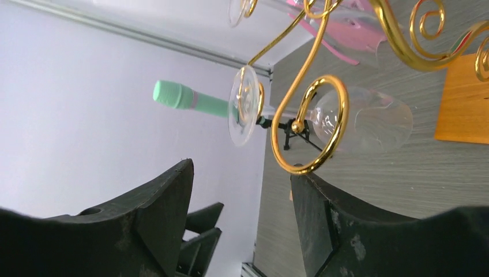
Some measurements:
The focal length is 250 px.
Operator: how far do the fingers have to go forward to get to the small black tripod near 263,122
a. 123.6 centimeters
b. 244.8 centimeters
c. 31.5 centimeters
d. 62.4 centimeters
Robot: c
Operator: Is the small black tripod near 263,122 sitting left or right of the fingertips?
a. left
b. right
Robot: b
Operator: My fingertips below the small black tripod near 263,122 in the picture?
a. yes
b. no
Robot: a
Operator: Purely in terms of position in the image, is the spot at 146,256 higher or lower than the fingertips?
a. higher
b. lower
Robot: b
